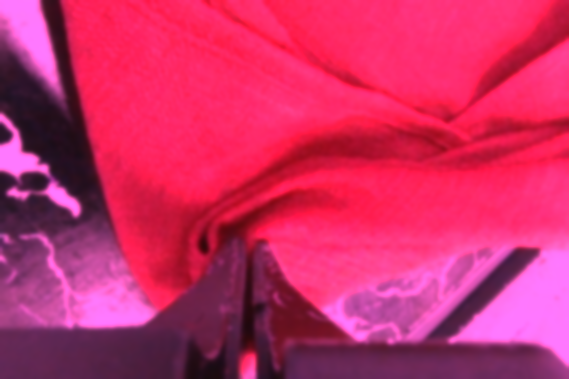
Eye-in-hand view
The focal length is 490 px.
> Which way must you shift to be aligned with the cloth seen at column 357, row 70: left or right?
right
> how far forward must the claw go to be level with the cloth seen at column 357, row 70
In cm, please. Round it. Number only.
5
